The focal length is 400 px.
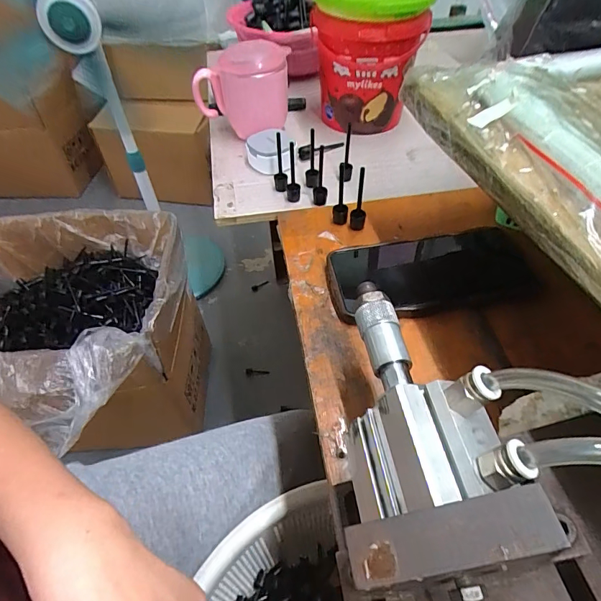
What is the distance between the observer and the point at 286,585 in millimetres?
438

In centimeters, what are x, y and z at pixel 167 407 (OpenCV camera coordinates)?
(-26.4, 21.1, 80.0)

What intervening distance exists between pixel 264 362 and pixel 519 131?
0.96m

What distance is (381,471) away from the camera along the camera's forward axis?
0.601ft

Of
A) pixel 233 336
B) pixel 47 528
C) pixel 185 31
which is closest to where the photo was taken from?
pixel 47 528

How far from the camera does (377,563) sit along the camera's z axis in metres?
0.14

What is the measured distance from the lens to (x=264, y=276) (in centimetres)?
135.0

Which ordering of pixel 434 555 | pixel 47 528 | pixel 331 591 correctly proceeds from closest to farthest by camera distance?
pixel 434 555
pixel 47 528
pixel 331 591

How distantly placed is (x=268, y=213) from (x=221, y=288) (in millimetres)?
954

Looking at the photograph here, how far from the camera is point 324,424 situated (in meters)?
0.27

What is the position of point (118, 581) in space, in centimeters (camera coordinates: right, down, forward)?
(-9.4, 14.4, 20.7)

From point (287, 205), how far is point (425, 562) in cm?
35.4

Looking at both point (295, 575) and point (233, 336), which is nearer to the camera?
point (295, 575)

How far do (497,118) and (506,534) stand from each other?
22.3cm

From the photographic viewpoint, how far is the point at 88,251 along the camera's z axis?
0.91 meters

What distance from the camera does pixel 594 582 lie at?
0.17 meters

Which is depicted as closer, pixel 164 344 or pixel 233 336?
pixel 164 344

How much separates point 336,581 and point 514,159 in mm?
448

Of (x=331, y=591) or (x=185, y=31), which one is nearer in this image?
(x=331, y=591)

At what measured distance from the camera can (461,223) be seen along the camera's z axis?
0.39 m

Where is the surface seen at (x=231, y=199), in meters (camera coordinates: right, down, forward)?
(-0.074, -0.109, 0.436)

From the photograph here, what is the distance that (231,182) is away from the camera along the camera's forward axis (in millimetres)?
452

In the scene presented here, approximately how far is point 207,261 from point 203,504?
3.666 ft
